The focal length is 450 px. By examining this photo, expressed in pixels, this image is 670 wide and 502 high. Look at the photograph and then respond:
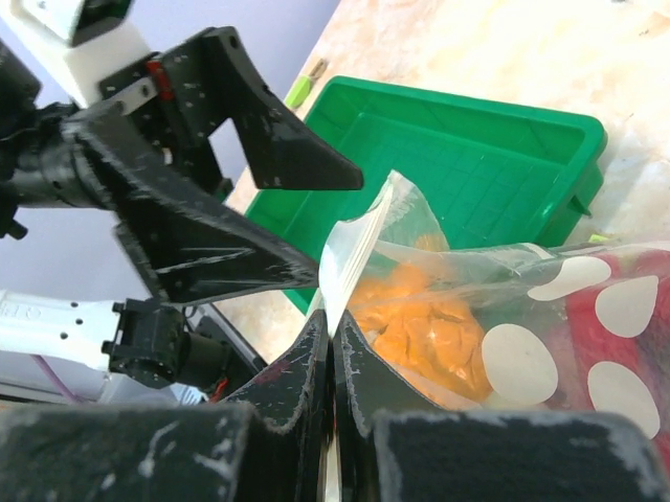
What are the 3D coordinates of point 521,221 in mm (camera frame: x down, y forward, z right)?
(-25, 375, 157)

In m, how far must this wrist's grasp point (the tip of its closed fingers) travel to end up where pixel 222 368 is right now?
0.457

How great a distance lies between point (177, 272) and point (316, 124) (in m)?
0.406

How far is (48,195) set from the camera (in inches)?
9.48

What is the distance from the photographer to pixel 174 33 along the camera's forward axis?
718mm

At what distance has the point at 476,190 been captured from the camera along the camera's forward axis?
1.379ft

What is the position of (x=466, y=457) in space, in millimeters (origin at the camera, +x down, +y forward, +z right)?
(14, 31, 9)

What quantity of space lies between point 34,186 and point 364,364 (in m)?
0.227

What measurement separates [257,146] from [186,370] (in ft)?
1.145

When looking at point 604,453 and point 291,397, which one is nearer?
point 604,453

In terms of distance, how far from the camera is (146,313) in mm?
502

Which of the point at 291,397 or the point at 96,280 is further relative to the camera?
the point at 96,280

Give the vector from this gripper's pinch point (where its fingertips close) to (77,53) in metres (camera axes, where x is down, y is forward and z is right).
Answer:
(-0.107, 0.048, -0.110)

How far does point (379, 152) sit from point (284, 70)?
386 millimetres

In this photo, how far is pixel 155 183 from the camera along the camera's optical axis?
0.188 metres

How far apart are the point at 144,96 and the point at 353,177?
12.3 cm

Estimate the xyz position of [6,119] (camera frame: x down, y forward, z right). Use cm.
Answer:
(-6.6, 22.7, -16.4)

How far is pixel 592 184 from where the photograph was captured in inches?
12.83

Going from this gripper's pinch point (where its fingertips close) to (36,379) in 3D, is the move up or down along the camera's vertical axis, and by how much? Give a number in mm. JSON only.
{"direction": "down", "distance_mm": 191}

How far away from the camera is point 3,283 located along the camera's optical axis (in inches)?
27.31

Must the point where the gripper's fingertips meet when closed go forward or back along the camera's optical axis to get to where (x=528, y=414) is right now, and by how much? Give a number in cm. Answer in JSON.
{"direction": "back", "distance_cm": 11.6}

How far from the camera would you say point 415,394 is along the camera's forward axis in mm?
78

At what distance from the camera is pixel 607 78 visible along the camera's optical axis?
0.376m

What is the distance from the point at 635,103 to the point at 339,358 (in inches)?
14.60

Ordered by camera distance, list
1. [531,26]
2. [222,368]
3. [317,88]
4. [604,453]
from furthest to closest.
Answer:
[317,88] > [222,368] > [531,26] > [604,453]

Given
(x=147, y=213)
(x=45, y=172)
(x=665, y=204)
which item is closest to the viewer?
(x=147, y=213)

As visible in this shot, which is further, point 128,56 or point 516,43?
point 516,43
